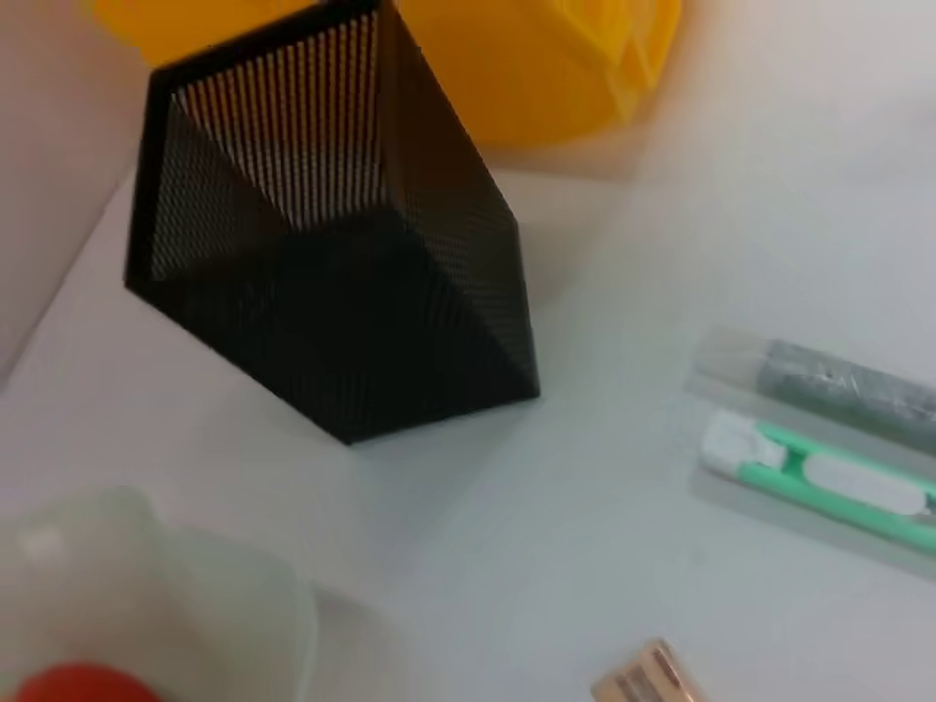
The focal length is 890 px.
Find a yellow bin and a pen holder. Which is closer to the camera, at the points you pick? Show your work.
Yellow bin: at (531, 72), depth ≈ 27.3 cm
Pen holder: at (323, 227), depth ≈ 19.7 cm
Comparison: 19.7 < 27.3
Closer: pen holder
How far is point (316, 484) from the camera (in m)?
0.298
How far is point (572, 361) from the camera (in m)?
0.281
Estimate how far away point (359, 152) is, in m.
0.266
